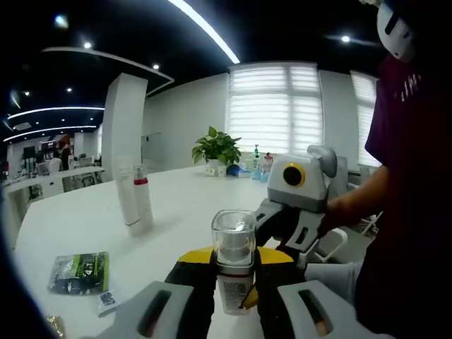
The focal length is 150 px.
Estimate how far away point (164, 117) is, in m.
2.967
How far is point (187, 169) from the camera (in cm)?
147.2
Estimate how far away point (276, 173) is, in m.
0.169
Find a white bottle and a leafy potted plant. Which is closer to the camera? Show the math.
White bottle: at (140, 180), depth ≈ 30.1 cm
Leafy potted plant: at (215, 147), depth ≈ 109.0 cm
Comparison: 30.1 < 109.0
Closer: white bottle
